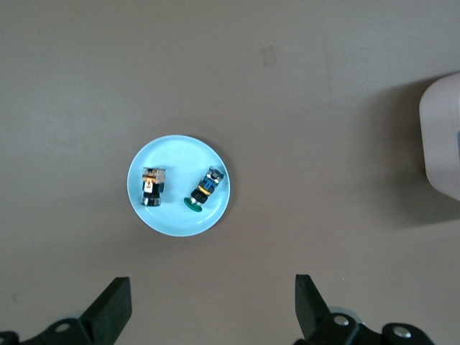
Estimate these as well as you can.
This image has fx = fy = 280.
The real-world width of the pale blue round plate at pixel (185,157) is close to 185 mm.
The depth of the pale blue round plate at pixel (185,157) is 502 mm.
